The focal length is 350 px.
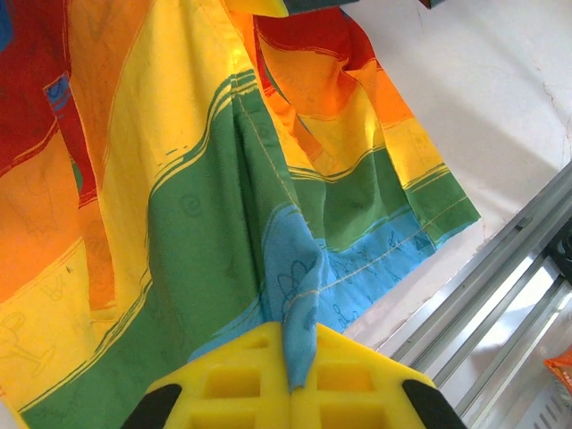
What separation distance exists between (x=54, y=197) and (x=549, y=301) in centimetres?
42.5

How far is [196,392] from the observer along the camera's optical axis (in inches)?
2.47

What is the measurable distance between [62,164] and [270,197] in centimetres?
17.0

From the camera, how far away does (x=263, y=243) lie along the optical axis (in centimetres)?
9.4

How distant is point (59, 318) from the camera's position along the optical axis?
186 millimetres

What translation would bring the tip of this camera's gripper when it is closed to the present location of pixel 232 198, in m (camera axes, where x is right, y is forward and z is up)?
(-0.017, 0.011, 0.039)

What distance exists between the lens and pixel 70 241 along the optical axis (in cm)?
19.6

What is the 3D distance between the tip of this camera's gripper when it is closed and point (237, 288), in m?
0.023

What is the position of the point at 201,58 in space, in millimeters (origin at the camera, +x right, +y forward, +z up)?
(-28, 115, 51)

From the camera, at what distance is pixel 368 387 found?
0.224ft

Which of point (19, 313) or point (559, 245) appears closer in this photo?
point (19, 313)

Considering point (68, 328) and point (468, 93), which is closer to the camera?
point (68, 328)

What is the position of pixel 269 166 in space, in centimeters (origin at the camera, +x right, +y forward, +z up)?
(-0.5, 9.6, 1.3)

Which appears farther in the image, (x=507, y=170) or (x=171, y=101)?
(x=507, y=170)

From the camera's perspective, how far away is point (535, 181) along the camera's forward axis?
37.9cm

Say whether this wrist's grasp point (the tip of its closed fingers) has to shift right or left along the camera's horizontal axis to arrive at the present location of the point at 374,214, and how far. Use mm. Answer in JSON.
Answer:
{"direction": "right", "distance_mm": 67}

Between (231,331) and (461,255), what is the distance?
0.917 feet

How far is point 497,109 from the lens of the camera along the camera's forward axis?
0.389 metres

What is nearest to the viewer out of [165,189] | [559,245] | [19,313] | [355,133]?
[165,189]

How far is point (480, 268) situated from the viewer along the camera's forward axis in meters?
0.325

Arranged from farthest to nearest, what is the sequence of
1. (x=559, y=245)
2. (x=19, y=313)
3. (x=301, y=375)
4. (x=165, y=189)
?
(x=559, y=245)
(x=19, y=313)
(x=165, y=189)
(x=301, y=375)

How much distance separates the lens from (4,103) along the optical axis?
20.2 cm

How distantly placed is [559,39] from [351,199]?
428mm

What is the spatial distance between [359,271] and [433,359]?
99 millimetres

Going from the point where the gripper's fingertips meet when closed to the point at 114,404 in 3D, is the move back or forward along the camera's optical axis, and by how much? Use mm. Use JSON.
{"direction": "forward", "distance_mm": 85}

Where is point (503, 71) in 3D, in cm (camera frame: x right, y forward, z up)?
(25.6, 41.0, 16.8)

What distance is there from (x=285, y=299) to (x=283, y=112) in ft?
0.723
